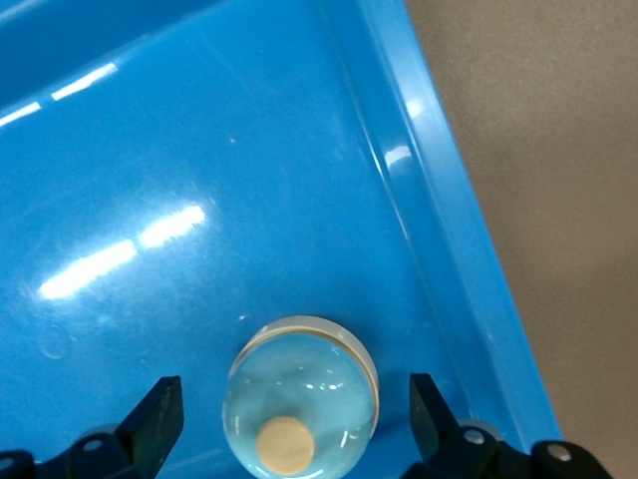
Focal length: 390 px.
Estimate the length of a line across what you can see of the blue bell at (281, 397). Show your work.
Physical span ≈ 5.8 cm
Endpoints: (224, 397), (379, 397)
Span in pixels = 379 - 224 = 155 px
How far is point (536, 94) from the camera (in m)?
0.151
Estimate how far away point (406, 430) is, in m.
0.167
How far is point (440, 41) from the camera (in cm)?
15.3
